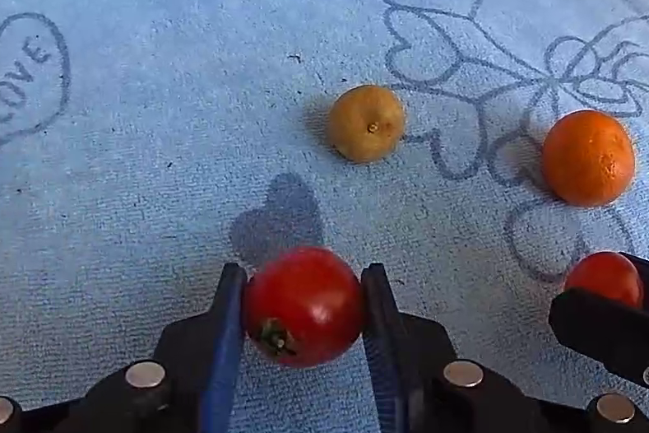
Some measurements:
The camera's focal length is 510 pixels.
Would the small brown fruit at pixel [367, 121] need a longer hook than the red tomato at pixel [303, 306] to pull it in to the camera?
yes

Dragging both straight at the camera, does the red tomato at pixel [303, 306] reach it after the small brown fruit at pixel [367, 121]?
no

